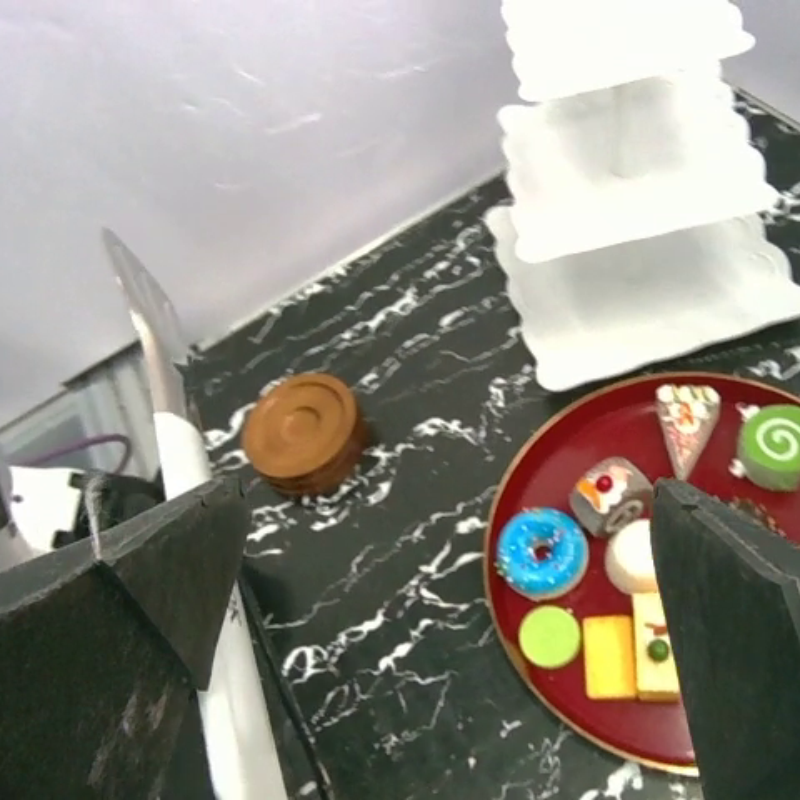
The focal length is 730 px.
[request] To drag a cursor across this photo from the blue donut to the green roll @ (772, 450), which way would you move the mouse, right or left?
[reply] right
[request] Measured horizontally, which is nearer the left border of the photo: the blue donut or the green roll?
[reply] the blue donut
